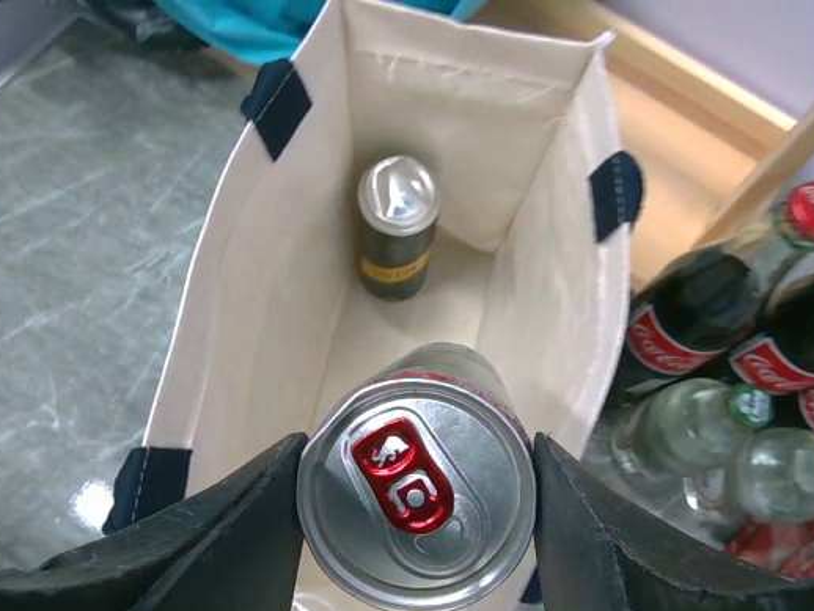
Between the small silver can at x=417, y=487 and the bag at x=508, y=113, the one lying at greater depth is the bag.
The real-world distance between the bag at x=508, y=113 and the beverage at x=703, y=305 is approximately 15 centimeters.
